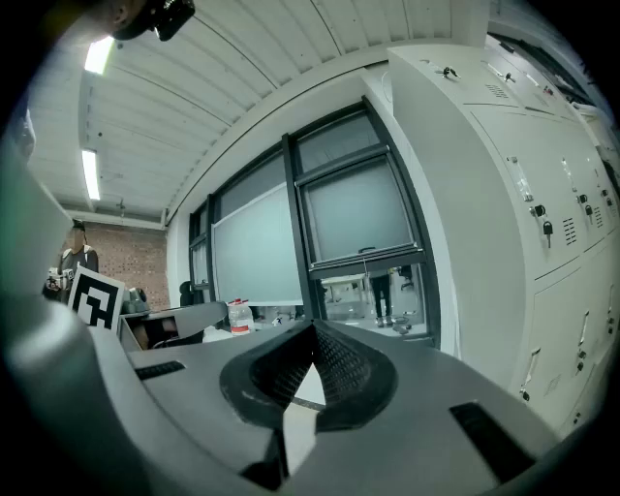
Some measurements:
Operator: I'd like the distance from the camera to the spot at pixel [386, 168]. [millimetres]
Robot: 1003 millimetres.
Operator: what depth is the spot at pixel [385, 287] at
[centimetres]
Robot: 104.6 centimetres.
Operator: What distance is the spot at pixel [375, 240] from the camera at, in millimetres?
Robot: 1021 millimetres.
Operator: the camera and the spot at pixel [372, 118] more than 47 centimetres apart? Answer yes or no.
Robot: Yes.
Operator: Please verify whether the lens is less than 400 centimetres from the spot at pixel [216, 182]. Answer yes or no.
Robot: Yes.
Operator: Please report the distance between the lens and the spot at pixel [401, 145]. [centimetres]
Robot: 75.1 centimetres.
